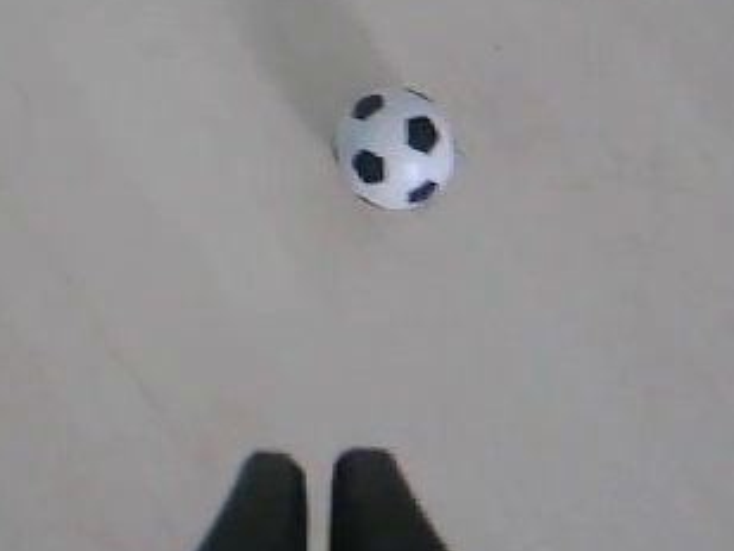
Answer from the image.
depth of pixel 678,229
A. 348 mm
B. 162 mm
A
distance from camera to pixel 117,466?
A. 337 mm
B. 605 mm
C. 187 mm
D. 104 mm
A
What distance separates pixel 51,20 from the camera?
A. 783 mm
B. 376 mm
B
